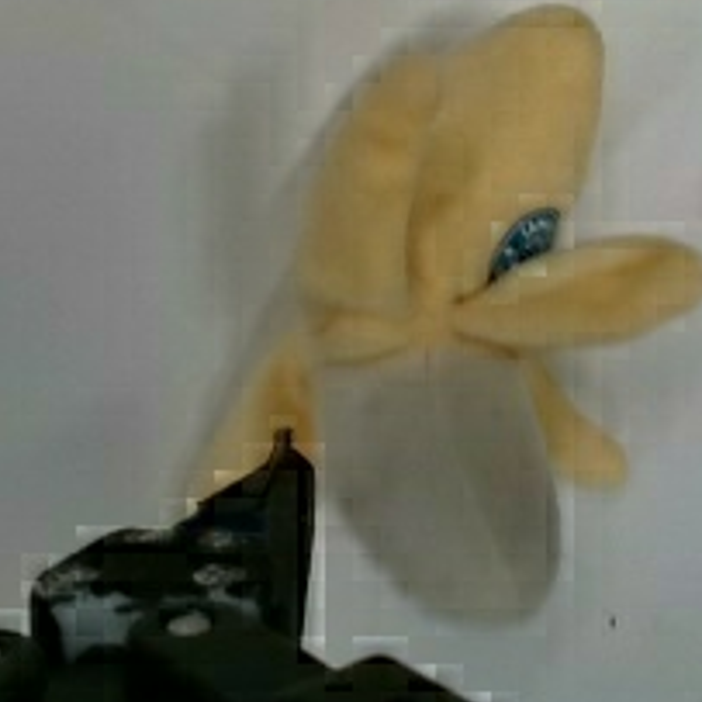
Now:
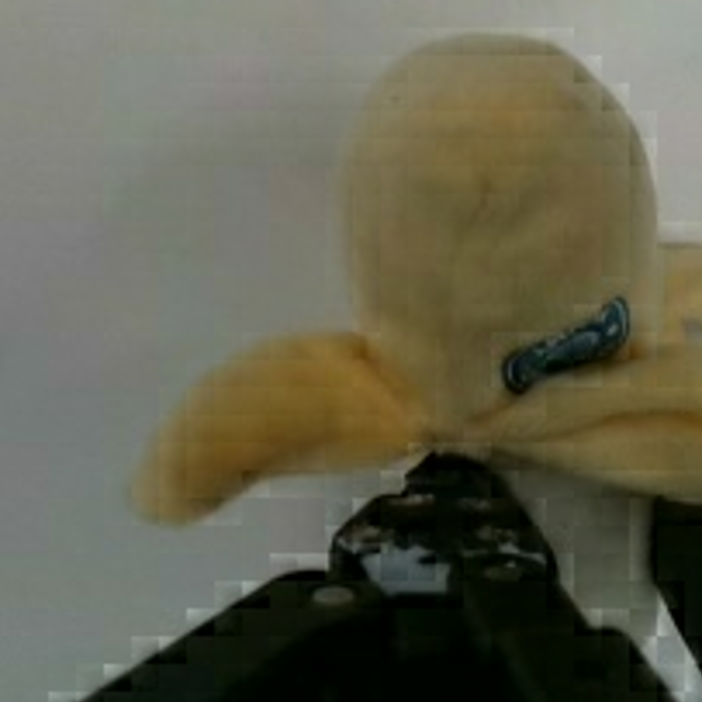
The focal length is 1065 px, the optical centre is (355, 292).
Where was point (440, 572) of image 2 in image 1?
on the gripper
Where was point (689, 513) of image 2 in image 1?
on the gripper
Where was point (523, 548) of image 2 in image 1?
on the gripper
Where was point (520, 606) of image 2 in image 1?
on the gripper
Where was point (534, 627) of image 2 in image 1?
on the gripper
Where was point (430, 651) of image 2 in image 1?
on the gripper
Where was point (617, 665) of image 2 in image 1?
on the gripper
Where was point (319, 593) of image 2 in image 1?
on the gripper
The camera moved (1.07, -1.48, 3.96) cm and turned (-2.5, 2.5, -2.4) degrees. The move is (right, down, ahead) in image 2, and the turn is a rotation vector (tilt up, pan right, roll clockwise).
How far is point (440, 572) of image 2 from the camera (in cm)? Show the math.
Match in image 1: it moves with the camera, so can't triangulate
Estimated depth: about 11.6 cm
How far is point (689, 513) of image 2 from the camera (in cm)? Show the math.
Match in image 1: it moves with the camera, so can't triangulate
Estimated depth: about 15.2 cm
